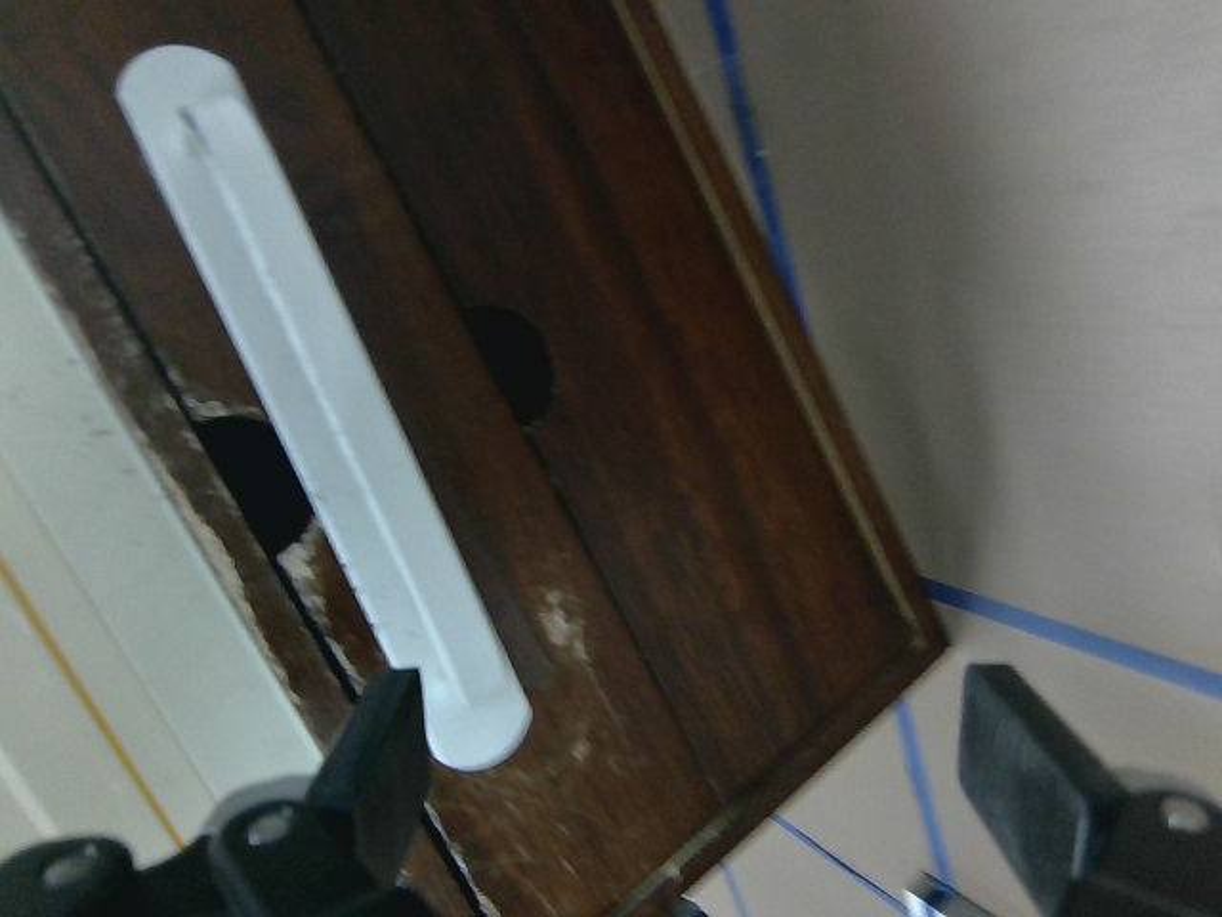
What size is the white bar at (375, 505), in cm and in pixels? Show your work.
Physical span: about 20.5 cm
Edge pixels: (159, 48), (496, 761)
Span in pixels = sqrt((496 - 159)^2 + (761 - 48)^2) = 789 px
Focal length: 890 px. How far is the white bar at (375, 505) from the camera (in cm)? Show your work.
Depth = focal length * physical span / span in pixels = 890 * 20.5 / 789 = 23.1 cm
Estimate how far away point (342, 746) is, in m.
0.12
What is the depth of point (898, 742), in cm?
40.6
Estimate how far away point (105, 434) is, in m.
0.22
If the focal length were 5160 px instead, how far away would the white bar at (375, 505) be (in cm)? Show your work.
Depth = focal length * physical span / span in pixels = 5160 * 20.5 / 789 = 134.1 cm
